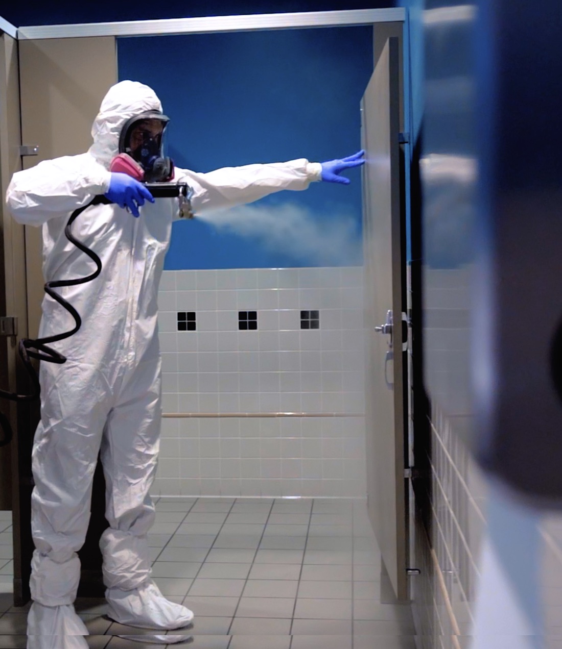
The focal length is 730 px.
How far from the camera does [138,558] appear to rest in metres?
2.39

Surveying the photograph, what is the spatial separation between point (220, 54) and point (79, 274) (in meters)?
1.32

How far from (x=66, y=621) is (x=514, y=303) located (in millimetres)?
2317

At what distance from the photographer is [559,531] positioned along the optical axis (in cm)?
32

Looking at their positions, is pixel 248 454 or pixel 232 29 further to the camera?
pixel 248 454

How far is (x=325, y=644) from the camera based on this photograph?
2.32 metres

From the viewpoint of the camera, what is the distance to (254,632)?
2.38 meters

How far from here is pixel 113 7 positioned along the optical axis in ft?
11.1

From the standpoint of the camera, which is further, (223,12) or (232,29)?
(223,12)

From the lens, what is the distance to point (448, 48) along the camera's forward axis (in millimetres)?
342

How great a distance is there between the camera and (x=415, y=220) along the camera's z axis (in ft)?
7.02

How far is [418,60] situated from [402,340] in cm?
78

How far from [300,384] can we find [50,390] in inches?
52.9

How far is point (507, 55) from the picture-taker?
0.26m

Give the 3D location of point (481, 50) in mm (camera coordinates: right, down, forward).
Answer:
(72, -99, 262)

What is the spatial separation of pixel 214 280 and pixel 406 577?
1.73 meters

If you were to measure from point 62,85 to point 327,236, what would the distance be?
1.26 m

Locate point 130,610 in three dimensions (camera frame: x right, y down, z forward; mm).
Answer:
(-495, 939, 2383)

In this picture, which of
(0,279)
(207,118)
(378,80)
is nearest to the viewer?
(378,80)

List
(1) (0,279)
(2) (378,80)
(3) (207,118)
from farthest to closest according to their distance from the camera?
(3) (207,118) > (1) (0,279) > (2) (378,80)

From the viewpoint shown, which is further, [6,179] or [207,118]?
[207,118]

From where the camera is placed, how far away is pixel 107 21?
3.39m

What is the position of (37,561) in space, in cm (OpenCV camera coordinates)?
(-76, 74, 226)
